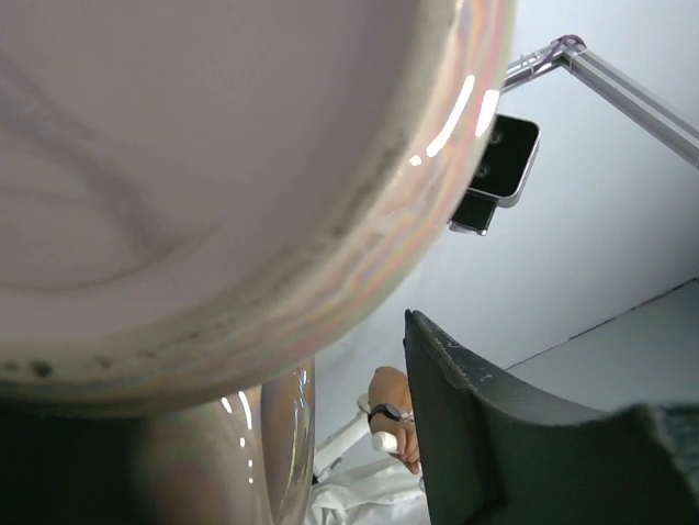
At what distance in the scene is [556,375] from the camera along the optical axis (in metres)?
2.09

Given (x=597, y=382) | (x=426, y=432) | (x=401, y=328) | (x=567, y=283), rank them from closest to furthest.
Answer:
(x=426, y=432) < (x=401, y=328) < (x=567, y=283) < (x=597, y=382)

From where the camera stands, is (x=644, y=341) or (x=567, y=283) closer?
(x=567, y=283)

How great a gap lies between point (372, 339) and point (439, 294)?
1.017 ft

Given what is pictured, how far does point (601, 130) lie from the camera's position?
116.6 cm

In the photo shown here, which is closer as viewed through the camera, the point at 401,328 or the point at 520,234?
the point at 520,234

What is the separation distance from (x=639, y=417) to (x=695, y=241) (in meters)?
2.38

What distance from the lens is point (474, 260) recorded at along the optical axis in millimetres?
1406

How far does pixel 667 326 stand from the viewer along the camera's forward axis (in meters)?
2.16

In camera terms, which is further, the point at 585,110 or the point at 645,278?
the point at 645,278

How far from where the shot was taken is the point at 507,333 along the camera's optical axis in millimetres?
1852

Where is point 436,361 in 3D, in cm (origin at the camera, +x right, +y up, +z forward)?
(1.9, -2.2, 9.6)

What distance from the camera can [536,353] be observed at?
2.12 meters

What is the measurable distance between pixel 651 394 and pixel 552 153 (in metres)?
1.48

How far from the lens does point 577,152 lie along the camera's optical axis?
119.5 cm

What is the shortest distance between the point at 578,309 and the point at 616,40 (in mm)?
1326

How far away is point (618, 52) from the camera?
95.2 centimetres

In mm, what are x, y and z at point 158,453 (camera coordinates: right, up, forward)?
(-33, -33, 73)

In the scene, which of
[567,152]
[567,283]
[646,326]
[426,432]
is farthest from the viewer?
[646,326]

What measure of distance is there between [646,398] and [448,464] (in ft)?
7.83

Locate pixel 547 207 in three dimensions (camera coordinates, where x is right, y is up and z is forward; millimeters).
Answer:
(614, 172, 1331)

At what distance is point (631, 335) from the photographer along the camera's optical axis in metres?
2.15

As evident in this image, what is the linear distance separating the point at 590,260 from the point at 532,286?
0.842 feet
